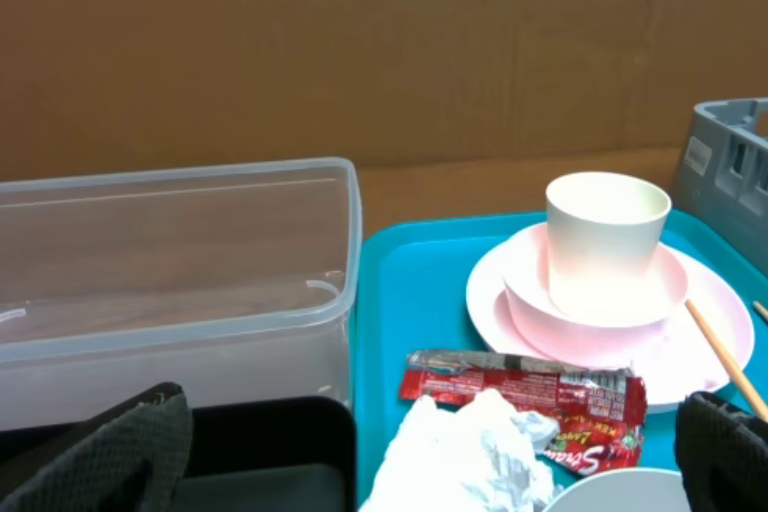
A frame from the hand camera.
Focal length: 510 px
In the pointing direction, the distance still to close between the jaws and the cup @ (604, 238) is 8 inches.
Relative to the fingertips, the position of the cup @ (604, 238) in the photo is higher.
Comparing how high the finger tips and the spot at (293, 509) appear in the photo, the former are higher.
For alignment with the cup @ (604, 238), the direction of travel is right.
